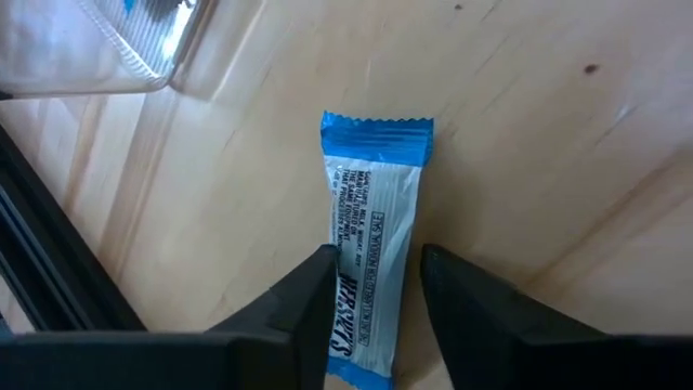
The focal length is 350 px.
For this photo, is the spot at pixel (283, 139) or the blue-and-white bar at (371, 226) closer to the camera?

blue-and-white bar at (371, 226)

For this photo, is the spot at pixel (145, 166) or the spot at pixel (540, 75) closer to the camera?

spot at pixel (540, 75)

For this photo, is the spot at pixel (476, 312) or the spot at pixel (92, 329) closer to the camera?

spot at pixel (476, 312)

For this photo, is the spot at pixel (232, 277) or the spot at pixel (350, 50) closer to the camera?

spot at pixel (350, 50)

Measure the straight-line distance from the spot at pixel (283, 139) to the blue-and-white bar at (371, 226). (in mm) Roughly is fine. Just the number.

52

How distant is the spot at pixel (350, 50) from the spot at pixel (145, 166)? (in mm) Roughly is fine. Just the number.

122

